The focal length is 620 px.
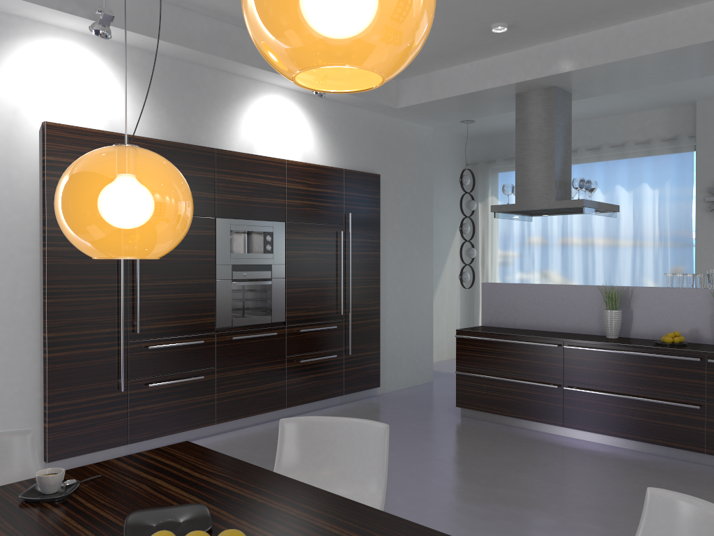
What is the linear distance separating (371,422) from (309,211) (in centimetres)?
367

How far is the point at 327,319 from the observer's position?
637 centimetres

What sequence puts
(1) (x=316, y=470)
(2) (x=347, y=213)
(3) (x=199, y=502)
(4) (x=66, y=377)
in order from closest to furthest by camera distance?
(3) (x=199, y=502)
(1) (x=316, y=470)
(4) (x=66, y=377)
(2) (x=347, y=213)

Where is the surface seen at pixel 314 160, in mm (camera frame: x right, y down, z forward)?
(-437, -1097, 6296)

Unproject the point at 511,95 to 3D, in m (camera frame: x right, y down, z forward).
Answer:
(1.57, -1.75, 6.28)

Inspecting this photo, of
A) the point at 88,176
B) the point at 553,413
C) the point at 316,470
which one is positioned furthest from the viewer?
the point at 553,413

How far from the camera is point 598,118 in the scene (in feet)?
28.2

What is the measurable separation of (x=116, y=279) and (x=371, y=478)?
2.90 m

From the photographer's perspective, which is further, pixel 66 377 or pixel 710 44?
pixel 710 44

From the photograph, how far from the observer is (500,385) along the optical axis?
5740 millimetres

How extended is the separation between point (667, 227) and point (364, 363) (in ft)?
14.4

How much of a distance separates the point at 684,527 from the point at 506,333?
3914mm

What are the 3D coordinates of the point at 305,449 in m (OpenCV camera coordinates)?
(-0.24, 0.82, 2.80)

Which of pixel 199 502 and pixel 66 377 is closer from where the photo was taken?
pixel 199 502

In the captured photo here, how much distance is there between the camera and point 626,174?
27.0 feet

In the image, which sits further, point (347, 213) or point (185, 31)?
point (347, 213)

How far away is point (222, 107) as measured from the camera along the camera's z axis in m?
5.47

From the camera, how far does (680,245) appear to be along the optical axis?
781 centimetres

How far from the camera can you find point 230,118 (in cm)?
554

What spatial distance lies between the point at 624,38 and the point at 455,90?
1.67 m

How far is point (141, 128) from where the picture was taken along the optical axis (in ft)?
16.1

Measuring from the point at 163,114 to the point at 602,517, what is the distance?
432 centimetres

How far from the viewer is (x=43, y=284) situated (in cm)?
437
